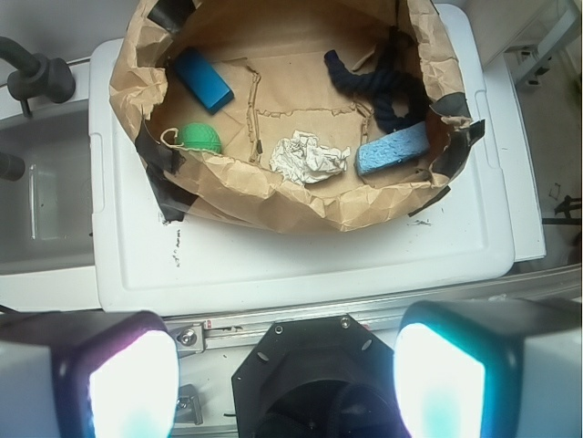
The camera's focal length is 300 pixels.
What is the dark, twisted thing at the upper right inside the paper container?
It looks like a piece of dark, knotted rope.
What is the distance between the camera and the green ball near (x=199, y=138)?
Depth: 27.2 centimetres.
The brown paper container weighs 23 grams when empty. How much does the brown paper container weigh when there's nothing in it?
It weighs 23 grams when empty.
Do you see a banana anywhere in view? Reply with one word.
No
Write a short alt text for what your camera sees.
A crumpled brown paper bag holding a few small items sits open on a white surface beside a sink.
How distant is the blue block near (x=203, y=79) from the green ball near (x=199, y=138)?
Straight line: 6.6 centimetres.
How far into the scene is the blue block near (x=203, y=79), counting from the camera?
29.0 centimetres.
